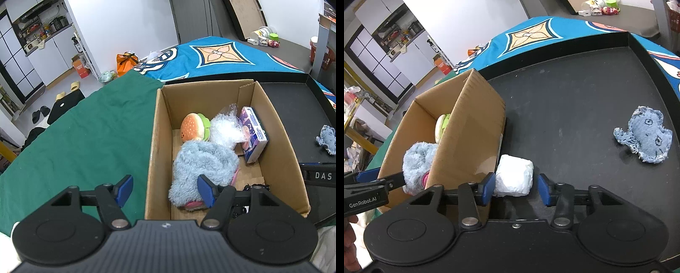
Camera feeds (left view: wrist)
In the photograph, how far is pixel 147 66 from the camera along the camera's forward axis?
0.483m

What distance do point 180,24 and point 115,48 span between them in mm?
709

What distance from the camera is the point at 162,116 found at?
21.2cm

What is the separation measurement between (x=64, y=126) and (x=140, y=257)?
47.8 centimetres

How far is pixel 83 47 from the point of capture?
1157 mm

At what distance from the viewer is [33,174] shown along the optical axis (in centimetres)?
32.4

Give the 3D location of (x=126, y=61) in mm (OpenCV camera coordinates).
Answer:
(-328, -653, 1156)

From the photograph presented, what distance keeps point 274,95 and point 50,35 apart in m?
2.662

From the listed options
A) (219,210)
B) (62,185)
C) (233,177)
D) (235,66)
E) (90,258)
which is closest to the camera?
(90,258)

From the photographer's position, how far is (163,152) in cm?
19.6

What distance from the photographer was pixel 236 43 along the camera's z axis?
47.7 centimetres

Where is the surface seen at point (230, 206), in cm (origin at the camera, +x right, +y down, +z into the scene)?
(3.4, 3.4, 7.1)

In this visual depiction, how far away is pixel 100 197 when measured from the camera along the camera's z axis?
0.261 feet

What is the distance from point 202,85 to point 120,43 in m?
1.306

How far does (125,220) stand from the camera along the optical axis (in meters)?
0.061

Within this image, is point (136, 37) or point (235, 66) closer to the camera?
point (235, 66)

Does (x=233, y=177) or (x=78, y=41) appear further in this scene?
(x=78, y=41)

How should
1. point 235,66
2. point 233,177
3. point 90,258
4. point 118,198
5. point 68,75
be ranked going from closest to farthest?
point 90,258 → point 118,198 → point 233,177 → point 235,66 → point 68,75

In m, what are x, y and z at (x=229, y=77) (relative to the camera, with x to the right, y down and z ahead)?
(0.151, -0.149, 0.327)

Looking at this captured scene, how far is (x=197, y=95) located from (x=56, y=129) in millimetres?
437

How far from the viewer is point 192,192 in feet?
0.509

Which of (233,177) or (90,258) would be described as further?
(233,177)

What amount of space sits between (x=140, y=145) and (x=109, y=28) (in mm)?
1273
